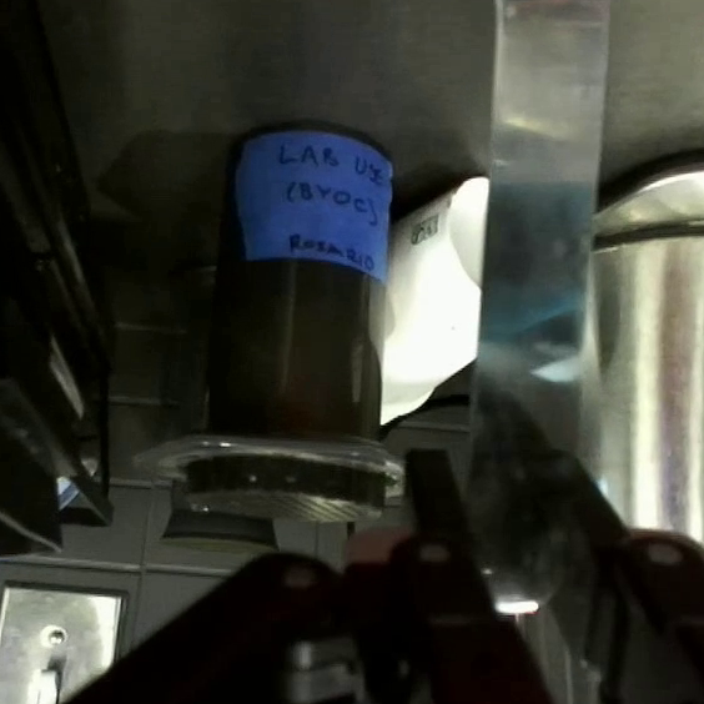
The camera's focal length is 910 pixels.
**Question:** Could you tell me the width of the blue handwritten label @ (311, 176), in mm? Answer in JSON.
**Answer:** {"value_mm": 54}

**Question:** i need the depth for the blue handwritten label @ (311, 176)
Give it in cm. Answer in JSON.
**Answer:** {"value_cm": 31.2}

